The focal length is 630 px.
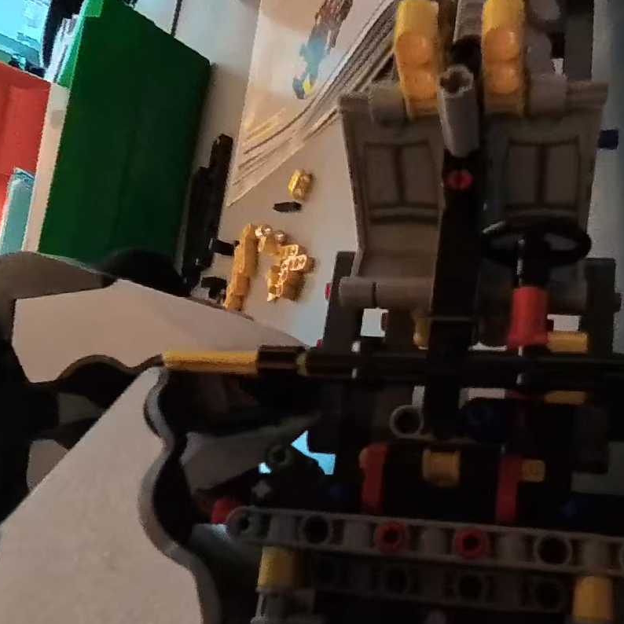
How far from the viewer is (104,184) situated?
1.939 ft

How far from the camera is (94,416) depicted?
0.211m

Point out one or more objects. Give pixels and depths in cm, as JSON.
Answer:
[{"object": "green bin", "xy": [125, 153], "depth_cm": 60.3}, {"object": "chassis", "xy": [444, 545], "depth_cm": 10.6}]

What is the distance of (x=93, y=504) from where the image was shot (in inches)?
3.73

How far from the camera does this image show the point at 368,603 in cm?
11.1

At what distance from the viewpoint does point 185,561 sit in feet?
0.270

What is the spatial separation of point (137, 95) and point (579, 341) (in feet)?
1.844

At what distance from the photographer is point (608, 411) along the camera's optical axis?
0.109 meters

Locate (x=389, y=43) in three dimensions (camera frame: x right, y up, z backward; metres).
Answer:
(0.038, 0.113, -0.301)

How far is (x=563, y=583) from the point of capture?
3.85 inches

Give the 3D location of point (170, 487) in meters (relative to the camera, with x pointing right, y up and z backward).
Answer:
(-0.021, -0.029, -0.101)

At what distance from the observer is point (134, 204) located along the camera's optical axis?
0.603 metres
